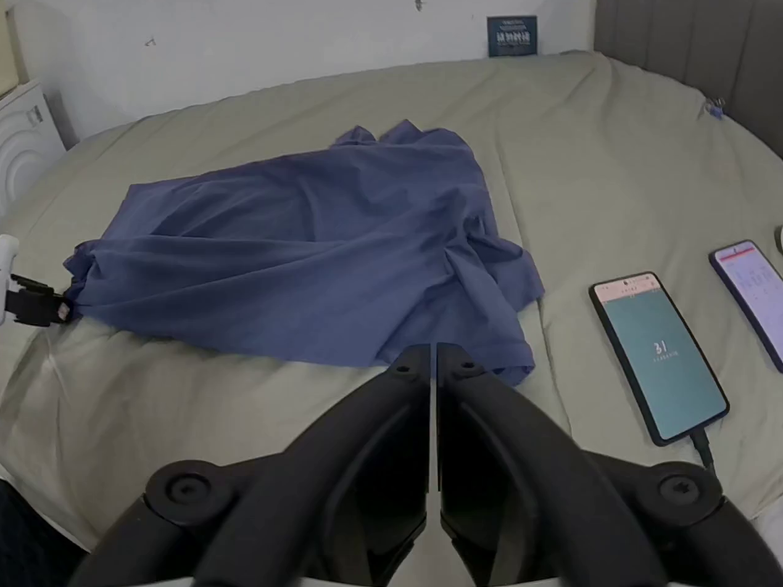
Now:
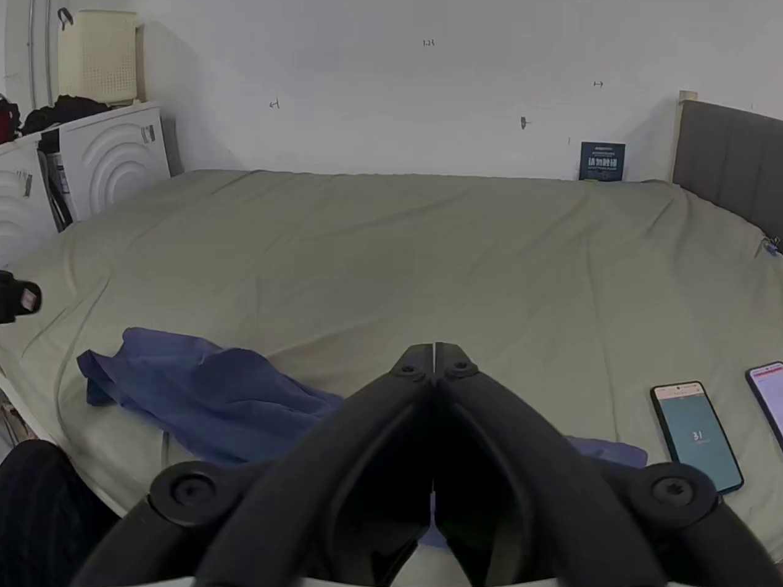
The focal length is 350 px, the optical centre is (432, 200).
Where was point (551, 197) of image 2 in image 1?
[455, 76]
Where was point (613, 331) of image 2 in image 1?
[533, 217]
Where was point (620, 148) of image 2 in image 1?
[531, 21]
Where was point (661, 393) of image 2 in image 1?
[603, 292]
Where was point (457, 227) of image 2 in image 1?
[343, 124]
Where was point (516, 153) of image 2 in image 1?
[415, 38]
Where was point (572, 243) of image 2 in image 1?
[477, 120]
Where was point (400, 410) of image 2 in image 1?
on the gripper
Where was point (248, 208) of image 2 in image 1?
[130, 159]
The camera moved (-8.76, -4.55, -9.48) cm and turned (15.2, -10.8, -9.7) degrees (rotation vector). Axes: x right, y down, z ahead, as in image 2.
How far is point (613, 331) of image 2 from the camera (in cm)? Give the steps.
Match in image 1: (533, 217)
Lens distortion: too large to triangulate
Estimated depth ≈ 44.1 cm
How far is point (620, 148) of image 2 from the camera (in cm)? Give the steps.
Match in image 1: (531, 21)
Lens distortion: too large to triangulate
Estimated depth ≈ 116.8 cm
